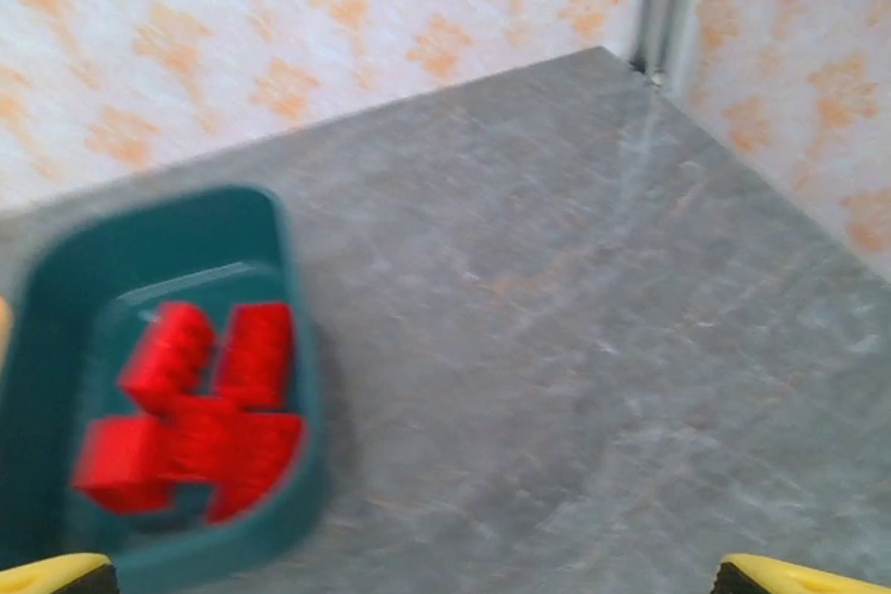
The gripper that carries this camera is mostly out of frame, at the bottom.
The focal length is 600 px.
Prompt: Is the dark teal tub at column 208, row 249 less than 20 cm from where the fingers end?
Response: no

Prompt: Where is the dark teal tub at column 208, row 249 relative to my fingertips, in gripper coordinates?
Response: 13.9 cm left, then 3.7 cm down, then 32.9 cm forward

